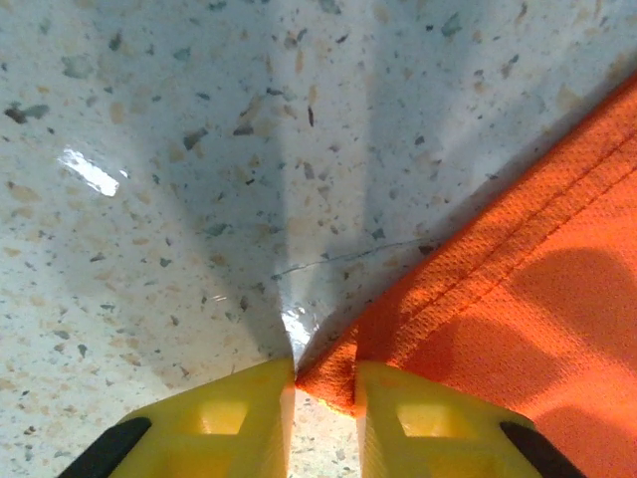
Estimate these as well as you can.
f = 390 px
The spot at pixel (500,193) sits 8.0 cm from the camera.
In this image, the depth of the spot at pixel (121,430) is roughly 6.0 cm.
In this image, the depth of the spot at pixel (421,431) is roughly 7.2 cm.
